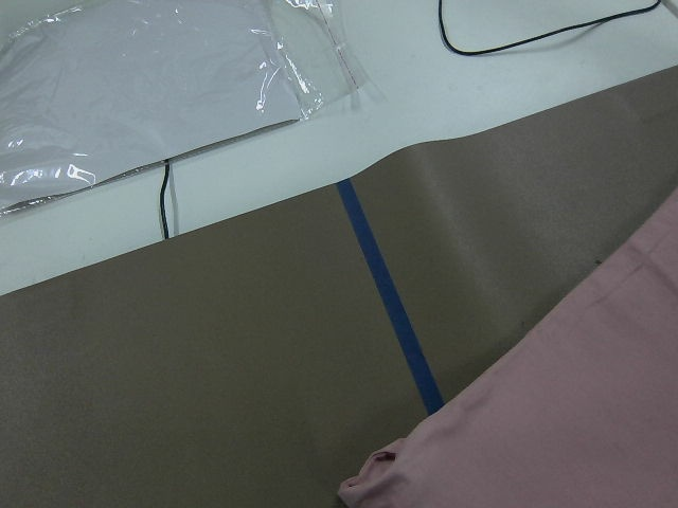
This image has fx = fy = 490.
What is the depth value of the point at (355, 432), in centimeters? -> The point at (355, 432) appears at a camera distance of 26.3 cm.
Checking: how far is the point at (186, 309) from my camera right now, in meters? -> From the viewpoint of this photo, the point at (186, 309) is 0.310 m away.
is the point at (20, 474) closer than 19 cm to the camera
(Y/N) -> N.
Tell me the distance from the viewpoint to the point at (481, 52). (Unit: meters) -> The depth of the point at (481, 52) is 0.524 m.
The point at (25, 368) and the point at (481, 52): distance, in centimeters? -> Straight-line distance, the point at (25, 368) to the point at (481, 52): 50.0 cm.
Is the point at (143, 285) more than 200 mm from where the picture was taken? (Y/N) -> Y.
